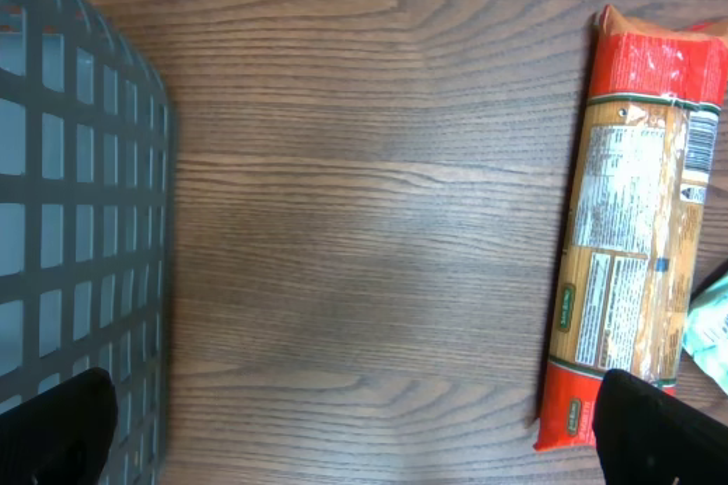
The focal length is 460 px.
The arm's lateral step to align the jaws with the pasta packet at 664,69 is 20.3 centimetres right.
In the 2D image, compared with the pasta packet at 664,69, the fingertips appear lower.
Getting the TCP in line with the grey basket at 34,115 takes 13.1 centimetres left and 3.4 centimetres up.
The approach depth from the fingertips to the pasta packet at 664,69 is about 23.6 centimetres.
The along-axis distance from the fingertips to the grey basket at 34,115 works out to 12.1 centimetres.
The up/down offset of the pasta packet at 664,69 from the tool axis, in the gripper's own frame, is 4.0 centimetres up.
